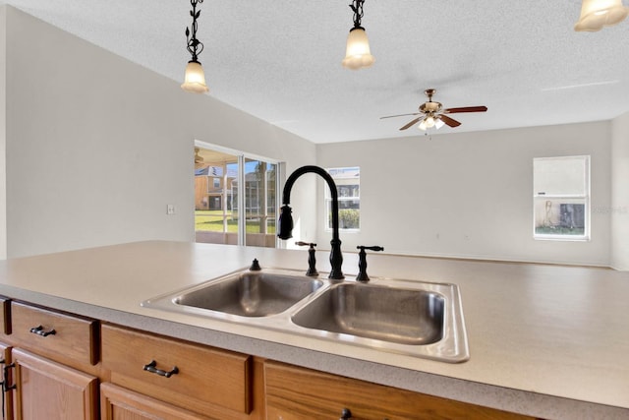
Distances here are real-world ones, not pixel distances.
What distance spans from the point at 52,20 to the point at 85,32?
21 cm

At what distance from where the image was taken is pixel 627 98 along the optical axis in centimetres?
409

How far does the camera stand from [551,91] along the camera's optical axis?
3812mm

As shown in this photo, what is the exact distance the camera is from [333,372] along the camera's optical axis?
1.85ft

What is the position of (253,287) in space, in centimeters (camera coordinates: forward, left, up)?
(119, 24, -31)

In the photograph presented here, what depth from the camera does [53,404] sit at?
3.01 feet

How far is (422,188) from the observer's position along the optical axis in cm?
645

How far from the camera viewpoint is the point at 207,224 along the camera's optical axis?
4.27 metres

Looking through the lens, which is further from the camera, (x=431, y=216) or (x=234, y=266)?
(x=431, y=216)

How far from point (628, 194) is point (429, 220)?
3.02 metres

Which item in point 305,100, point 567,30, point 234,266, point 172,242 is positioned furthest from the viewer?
point 305,100

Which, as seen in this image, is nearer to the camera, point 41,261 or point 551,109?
point 41,261

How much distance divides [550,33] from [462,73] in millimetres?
855

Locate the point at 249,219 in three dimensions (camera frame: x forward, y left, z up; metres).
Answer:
(4.98, 1.09, -0.16)

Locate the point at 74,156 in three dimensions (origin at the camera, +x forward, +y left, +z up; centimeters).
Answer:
(254, 205, 45)

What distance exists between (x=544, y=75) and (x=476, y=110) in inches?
29.5

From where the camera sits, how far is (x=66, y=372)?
35.0 inches

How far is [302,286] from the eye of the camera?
111 centimetres

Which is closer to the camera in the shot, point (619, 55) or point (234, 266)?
point (234, 266)

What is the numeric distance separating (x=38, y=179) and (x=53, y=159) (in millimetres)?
195

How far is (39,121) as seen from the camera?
2.31 meters

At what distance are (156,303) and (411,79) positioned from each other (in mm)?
3485

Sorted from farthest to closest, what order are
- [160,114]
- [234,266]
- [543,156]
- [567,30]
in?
1. [543,156]
2. [160,114]
3. [567,30]
4. [234,266]
